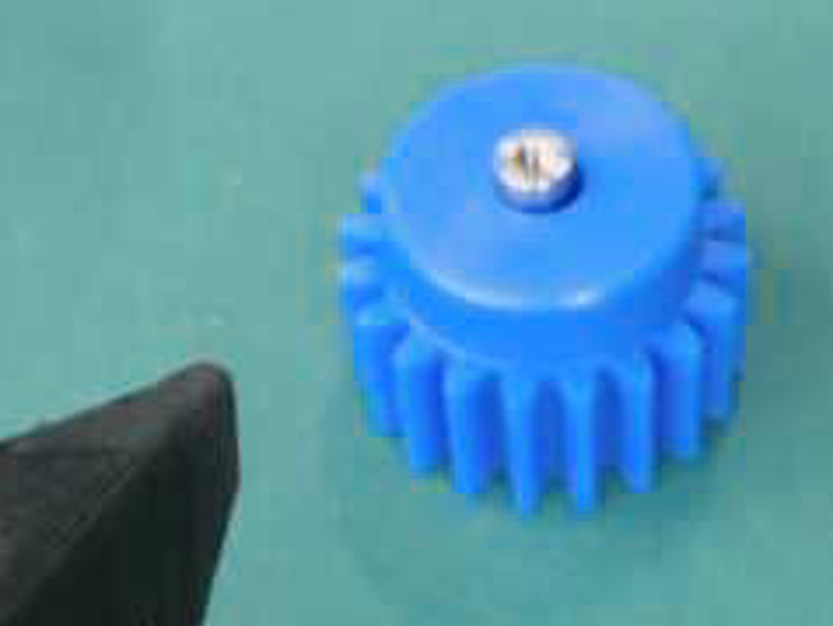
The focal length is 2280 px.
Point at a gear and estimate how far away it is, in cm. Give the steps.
Position in the image: (544, 281)
Endpoints: (544, 68), (544, 491)
Span in the image = 491 - 68 = 423 px
Actual span ≈ 6.7 cm
Distance from the camera = focal length × actual span / span in the image = 2280 × 6.7 / 423 = 36.1 cm
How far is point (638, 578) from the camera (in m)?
0.351
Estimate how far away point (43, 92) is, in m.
0.415
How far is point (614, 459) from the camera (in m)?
0.359
